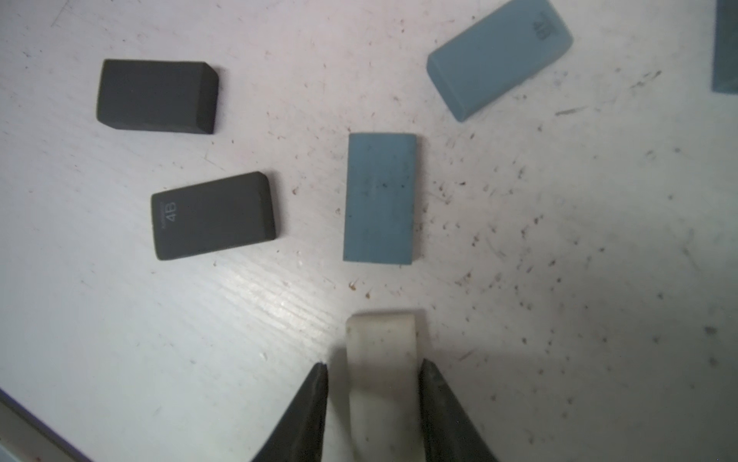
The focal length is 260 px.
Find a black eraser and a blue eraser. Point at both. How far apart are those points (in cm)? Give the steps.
Black eraser: pixel (155, 95), depth ≈ 10.2 cm
Blue eraser: pixel (521, 37), depth ≈ 9.1 cm
Gap in the image plane ≈ 13.9 cm
Depth gap = 10.2 - 9.1 = 1.1 cm
Straight-line distance = sqrt(gap in the image plane^2 + depth gap^2) = sqrt(13.9^2 + 1.1^2) = 13.9 cm
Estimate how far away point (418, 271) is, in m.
0.10
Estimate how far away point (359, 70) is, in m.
0.11
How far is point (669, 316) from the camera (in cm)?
9.2
